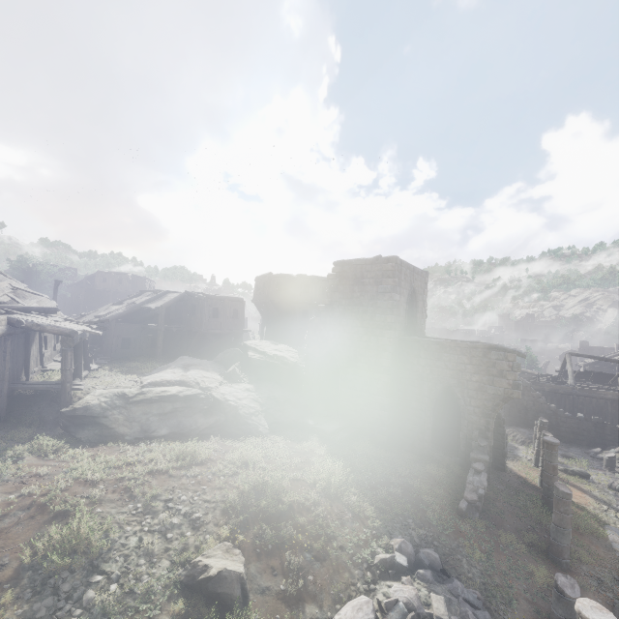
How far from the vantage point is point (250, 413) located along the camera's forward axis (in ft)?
52.8

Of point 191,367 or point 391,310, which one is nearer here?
point 391,310

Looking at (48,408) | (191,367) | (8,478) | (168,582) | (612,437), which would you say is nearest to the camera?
(168,582)

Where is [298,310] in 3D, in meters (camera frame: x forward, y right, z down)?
(32.72, -1.18, 0.15)

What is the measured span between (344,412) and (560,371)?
109ft

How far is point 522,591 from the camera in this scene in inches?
360

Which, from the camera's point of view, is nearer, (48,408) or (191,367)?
(48,408)

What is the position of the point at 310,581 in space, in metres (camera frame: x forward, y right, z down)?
(7.92, 0.04, 6.97)

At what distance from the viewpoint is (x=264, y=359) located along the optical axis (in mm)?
21094

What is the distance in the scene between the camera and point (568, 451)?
23562 millimetres

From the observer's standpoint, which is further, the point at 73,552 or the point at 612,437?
the point at 612,437

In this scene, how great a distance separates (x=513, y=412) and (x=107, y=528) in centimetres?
3089

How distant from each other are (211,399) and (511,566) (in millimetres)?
13491

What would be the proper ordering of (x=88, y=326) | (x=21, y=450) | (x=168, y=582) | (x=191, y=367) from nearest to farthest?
(x=168, y=582) → (x=21, y=450) → (x=88, y=326) → (x=191, y=367)

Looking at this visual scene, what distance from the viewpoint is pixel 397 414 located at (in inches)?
705

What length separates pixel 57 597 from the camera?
6.48m

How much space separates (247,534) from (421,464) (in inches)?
397

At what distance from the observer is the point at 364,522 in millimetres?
10133

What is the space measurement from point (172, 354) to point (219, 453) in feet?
54.2

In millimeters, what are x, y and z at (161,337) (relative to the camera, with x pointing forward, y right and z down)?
(24734, -11865, 2203)

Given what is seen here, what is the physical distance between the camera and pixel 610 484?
58.9 ft

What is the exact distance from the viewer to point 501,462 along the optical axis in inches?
684

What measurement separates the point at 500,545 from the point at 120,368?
21.5 meters
